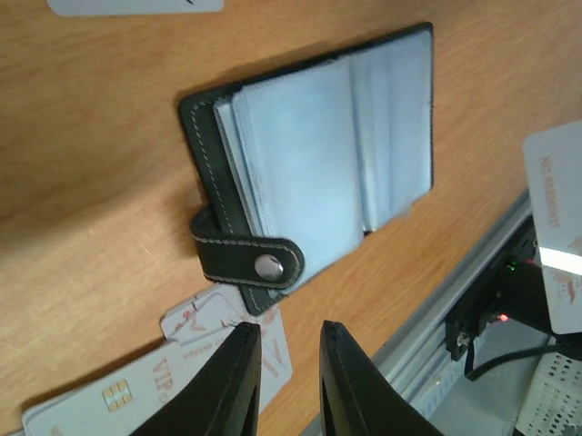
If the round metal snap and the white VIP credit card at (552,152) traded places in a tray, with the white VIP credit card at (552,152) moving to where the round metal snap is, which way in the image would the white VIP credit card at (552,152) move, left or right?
left
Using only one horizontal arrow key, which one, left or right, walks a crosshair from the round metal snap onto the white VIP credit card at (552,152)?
right
